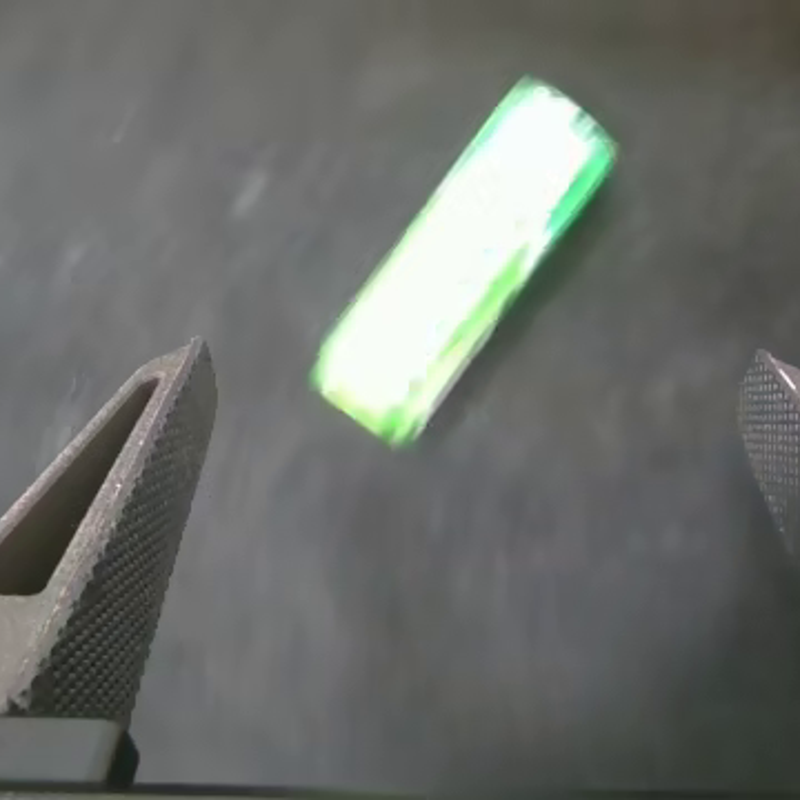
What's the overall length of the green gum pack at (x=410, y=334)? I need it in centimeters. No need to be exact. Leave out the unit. 9
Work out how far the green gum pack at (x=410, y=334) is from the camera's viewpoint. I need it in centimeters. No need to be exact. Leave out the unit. 17
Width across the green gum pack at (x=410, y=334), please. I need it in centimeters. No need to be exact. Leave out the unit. 3
